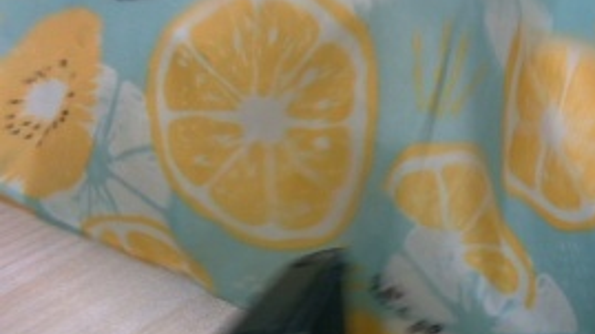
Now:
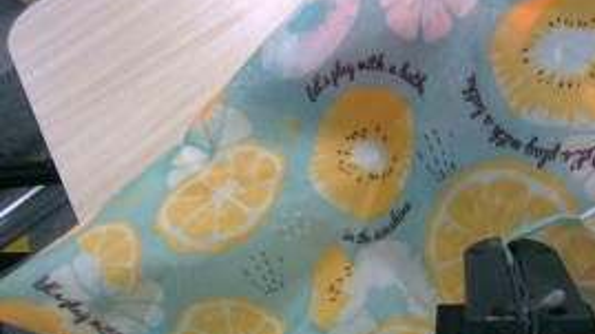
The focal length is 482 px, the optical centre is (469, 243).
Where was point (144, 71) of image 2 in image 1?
out of view
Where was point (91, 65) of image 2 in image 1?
out of view
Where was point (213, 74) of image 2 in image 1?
out of view
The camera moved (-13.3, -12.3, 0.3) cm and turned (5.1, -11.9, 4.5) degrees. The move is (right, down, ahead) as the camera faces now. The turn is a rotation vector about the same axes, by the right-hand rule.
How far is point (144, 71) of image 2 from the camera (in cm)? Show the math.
Same point in image 1: out of view, so can't triangulate
Estimated depth ~ 26.1 cm
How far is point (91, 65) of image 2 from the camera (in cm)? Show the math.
Same point in image 1: out of view, so can't triangulate
Estimated depth ~ 27.0 cm
